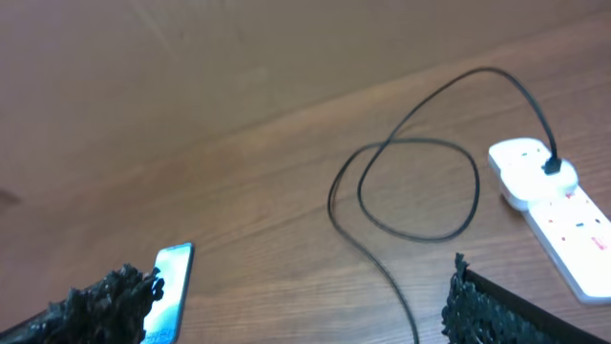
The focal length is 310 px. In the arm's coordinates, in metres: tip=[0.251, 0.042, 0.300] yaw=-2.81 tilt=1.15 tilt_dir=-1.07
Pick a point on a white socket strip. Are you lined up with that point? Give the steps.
White socket strip: pixel (569, 224)
Where the gripper would land if lowered vertically: below the picture
Offset right in the picture ≈ 0.203 m
Offset up in the picture ≈ 0.137 m
Picture right, in the arm's axes = (cos(yaw), sin(yaw)) = (cos(-2.81), sin(-2.81)) = (-0.946, -0.326)
Picture up, in the arm's axes = (-sin(yaw), cos(yaw)) = (0.326, -0.946)
Move = offset right × picture right + offset up × picture up = 0.203 × (-0.946, -0.326) + 0.137 × (0.326, -0.946) = (-0.147, -0.196) m
Goal = tip + move = (0.251, 0.042) + (-0.147, -0.196) = (0.104, -0.154) m
Distance to move = √((-0.147)² + (-0.196)²) = 0.245 m
Lined up (within 0.02 m)? 0.245 ≥ 0.02, so no
